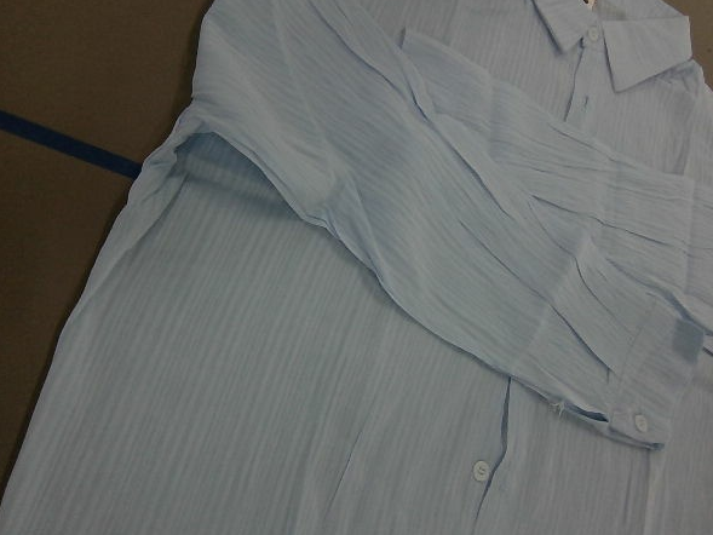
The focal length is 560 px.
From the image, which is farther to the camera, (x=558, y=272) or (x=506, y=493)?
(x=558, y=272)

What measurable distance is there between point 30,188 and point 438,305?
24.7cm

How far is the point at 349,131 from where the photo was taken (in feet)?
1.206

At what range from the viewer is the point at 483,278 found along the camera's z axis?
0.390 meters

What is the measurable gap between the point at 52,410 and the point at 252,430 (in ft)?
0.331

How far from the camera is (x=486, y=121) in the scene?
1.363 feet

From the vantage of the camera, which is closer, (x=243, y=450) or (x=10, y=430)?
(x=10, y=430)

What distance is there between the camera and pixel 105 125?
1.020 ft

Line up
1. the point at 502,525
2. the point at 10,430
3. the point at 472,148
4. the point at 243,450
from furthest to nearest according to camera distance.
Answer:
the point at 472,148, the point at 502,525, the point at 243,450, the point at 10,430

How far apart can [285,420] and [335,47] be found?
0.797 feet

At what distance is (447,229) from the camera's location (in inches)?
15.12

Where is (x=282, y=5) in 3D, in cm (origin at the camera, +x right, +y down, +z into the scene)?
(-4.8, -17.1, 36.8)

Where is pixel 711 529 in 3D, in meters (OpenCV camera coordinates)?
(0.271, 0.200, 0.431)

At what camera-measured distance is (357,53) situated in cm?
38.3

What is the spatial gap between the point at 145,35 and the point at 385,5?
169 mm

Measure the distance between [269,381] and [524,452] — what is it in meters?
0.182

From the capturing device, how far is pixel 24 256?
28.3 centimetres

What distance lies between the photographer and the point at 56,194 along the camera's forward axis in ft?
0.965

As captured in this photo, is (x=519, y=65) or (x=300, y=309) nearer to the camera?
(x=300, y=309)

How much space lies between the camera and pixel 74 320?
0.928ft

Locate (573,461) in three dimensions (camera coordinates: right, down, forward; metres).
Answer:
(0.150, 0.135, 0.392)

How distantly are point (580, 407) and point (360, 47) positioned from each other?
29.1 cm

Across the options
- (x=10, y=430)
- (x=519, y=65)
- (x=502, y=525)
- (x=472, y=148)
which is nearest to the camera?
(x=10, y=430)
